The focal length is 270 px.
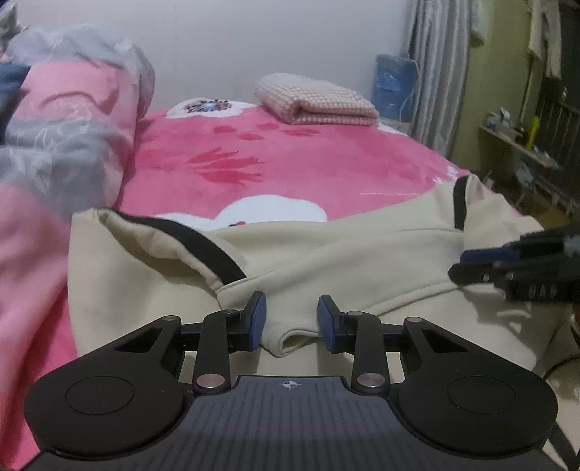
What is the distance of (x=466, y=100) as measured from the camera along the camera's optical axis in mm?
1260

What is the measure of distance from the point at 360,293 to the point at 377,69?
5.236 feet

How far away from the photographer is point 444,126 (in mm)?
1289

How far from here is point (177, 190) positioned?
287 mm

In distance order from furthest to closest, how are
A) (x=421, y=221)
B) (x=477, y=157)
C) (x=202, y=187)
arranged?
(x=477, y=157) > (x=202, y=187) > (x=421, y=221)

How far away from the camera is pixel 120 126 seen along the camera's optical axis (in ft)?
0.995

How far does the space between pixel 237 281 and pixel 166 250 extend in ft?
0.160

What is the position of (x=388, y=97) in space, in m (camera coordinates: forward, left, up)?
(1.333, -0.559, 0.807)

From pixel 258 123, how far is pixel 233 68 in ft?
2.998

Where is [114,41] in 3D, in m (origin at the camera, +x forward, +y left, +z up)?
(0.304, 0.310, 0.347)

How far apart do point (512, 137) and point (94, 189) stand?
78.30 inches

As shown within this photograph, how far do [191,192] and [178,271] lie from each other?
145 millimetres

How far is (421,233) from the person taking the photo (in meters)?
0.203

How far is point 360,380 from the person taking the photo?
2.33 inches

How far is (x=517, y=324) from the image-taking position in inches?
5.46

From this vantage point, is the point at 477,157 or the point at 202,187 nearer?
the point at 202,187

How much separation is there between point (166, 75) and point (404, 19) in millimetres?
1416

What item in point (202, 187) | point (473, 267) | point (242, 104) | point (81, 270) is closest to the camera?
point (81, 270)

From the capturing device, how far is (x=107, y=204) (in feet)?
0.706

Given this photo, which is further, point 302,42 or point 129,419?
point 302,42

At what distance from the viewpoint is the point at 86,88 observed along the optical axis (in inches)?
9.16

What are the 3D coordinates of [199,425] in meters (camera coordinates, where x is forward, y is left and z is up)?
(0.044, 0.019, -0.038)

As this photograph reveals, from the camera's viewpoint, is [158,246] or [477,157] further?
[477,157]
